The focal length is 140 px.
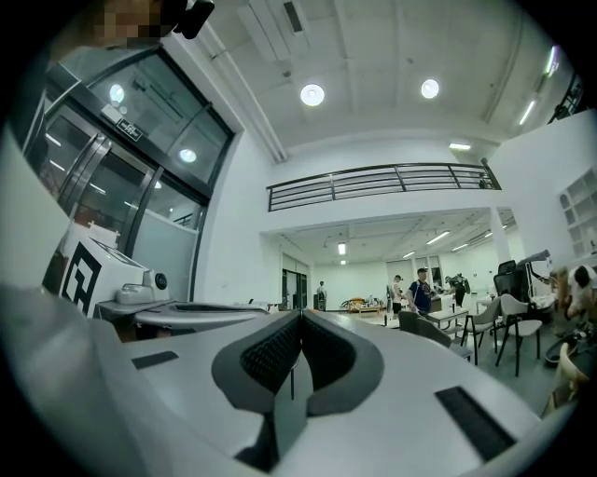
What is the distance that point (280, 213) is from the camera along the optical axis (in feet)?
10.406

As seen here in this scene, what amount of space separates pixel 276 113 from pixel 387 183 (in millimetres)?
3561

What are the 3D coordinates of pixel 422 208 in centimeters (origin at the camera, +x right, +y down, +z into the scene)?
(242.5, -61.5, 224.8)

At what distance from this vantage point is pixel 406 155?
9.902 ft

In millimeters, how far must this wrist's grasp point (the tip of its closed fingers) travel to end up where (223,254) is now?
2394

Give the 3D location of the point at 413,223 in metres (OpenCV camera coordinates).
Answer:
(3.137, -0.440, 3.257)

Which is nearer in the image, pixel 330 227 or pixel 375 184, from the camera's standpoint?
pixel 375 184

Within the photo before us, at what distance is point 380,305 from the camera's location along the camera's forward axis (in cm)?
588.8

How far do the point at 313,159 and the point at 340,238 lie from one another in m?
2.538

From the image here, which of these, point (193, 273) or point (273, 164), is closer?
point (193, 273)

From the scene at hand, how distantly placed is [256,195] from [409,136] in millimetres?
4921

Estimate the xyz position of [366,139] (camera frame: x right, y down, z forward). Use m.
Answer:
(2.005, -3.049, 3.521)

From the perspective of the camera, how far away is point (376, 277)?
6281mm

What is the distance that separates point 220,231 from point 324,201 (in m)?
2.158

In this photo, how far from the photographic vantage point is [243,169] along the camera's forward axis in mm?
2796

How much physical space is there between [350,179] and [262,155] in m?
2.536

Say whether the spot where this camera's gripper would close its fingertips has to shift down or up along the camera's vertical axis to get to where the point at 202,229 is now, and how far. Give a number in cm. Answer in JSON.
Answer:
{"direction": "up", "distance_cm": 20.6}

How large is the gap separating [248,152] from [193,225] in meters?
2.171

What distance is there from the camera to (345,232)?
3.895 metres

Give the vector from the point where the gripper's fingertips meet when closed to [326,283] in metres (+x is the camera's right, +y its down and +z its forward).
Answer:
(1.335, 2.189, 6.657)

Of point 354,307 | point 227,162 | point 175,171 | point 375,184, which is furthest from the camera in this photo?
point 354,307

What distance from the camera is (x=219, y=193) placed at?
218.5 cm

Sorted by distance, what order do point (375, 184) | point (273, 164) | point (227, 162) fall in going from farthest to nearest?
point (273, 164) > point (375, 184) > point (227, 162)

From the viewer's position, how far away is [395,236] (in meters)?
4.124

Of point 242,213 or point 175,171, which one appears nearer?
point 175,171

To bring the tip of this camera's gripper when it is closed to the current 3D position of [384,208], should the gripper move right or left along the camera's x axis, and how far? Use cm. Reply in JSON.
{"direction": "right", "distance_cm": 167.2}

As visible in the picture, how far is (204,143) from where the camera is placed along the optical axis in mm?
2177
